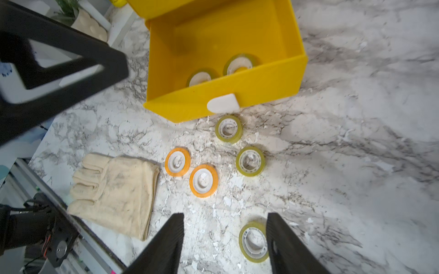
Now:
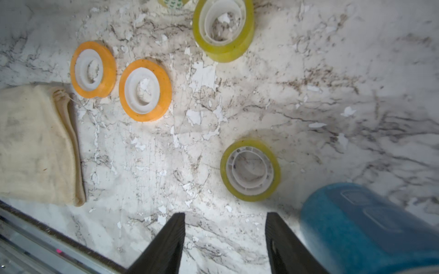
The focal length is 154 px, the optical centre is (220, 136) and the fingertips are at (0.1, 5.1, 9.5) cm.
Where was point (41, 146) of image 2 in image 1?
[131, 195]
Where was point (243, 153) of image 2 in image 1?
[252, 231]
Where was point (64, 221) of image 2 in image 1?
[125, 250]
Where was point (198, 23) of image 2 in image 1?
[239, 158]
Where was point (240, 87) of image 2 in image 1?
[255, 192]
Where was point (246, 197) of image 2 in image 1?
[251, 258]
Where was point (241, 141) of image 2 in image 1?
[252, 223]
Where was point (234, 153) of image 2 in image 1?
[247, 230]
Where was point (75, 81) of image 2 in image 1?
[166, 164]
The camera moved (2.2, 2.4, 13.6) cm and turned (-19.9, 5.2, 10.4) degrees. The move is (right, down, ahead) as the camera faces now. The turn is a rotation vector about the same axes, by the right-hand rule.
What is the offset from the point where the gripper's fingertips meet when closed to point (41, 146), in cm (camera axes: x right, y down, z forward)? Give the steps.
In image 1: (131, 195)
Lens distortion: small
With the camera's turn undone = (131, 195) rotated by (19.9, -5.2, -10.4) degrees = (127, 156)
Shift in x = 127 − 41 = 86 px
Pixels from centre = 127 − 220 = -93 px
Depth = (focal length × move right − pixels from centre × move ahead) / shift = (154 × 2.2 − (-93) × 13.6) / 86 = (338.8 − (-1264.8)) / 86 = 1603.6 / 86 = 18.6 cm
Right of the camera = (x − centre x) × depth / focal length = (41 − 220) × 18.6 / 154 = -21.6 cm
Down from the camera = (y − centre y) × depth / focal length = (146 − 136) × 18.6 / 154 = 1.2 cm
Offset = (right, down, depth) − fingertips = (-21.6, 1.2, 18.6) − (0.1, 5.1, 9.5) = (-21.7, -3.9, 9.1) cm
Would closing now pinch that exact spot? no
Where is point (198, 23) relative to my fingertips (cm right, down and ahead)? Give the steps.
In image 1: (239, 158)
Lens distortion: small, but non-square pixels can throw off triangulation
Depth ≈ 11.6 cm
Right of the camera ≈ -1.7 cm
Down from the camera ≈ -7.9 cm
Offset = (right, down, depth) − fingertips = (-1.7, -7.9, 11.6) − (0.1, 5.1, 9.5) = (-1.8, -13.0, 2.1) cm
Would closing now pinch that exact spot? no
